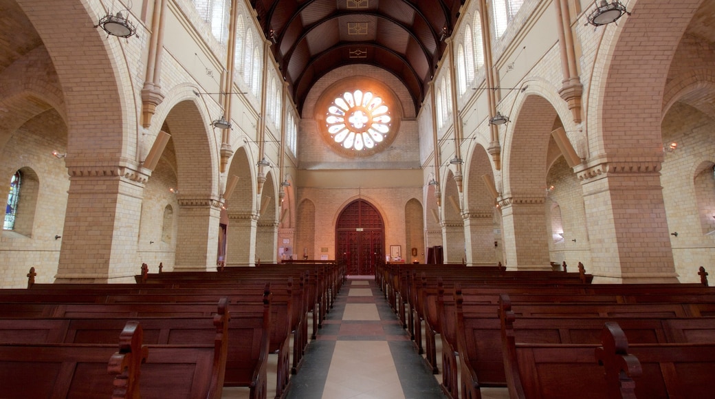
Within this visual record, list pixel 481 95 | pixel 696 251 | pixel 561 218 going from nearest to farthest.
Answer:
pixel 696 251, pixel 481 95, pixel 561 218

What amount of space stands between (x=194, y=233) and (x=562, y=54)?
32.2ft

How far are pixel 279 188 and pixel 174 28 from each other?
9827mm

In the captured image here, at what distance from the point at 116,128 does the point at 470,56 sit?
459 inches

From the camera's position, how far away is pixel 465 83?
14.3m

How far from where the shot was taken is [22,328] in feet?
8.57

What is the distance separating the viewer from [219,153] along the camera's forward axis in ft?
35.4

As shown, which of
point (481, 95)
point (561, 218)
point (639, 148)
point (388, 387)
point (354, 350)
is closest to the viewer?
point (388, 387)

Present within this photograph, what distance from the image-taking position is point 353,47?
22281 millimetres

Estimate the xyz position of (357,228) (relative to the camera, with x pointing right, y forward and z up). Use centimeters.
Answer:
(-2, 2283, -173)

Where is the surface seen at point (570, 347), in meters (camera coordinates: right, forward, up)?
(1.12, 1.97, -0.78)

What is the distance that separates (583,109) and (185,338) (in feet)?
23.7

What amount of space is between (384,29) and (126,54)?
53.7 ft

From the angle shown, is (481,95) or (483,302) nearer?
(483,302)

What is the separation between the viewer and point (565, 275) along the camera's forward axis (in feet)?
24.8

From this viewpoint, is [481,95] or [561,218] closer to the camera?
[481,95]

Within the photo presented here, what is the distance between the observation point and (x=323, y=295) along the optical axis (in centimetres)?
783

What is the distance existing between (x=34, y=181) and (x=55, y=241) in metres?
1.69

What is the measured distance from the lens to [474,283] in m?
5.74

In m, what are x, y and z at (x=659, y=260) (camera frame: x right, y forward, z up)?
(4.91, 6.11, -0.99)

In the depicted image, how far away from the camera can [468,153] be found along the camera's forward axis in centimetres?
1353

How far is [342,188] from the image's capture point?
74.0 ft

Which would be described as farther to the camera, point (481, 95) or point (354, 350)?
point (481, 95)
